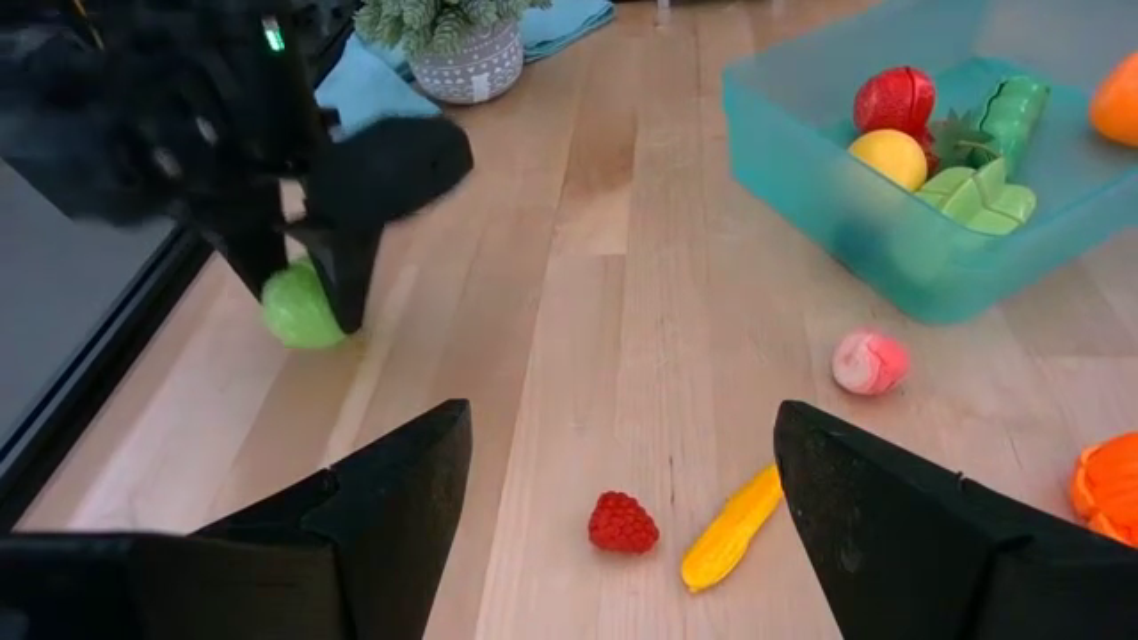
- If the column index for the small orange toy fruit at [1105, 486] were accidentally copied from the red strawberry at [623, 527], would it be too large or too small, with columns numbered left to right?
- too small
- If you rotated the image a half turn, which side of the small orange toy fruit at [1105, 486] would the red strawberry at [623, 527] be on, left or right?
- right
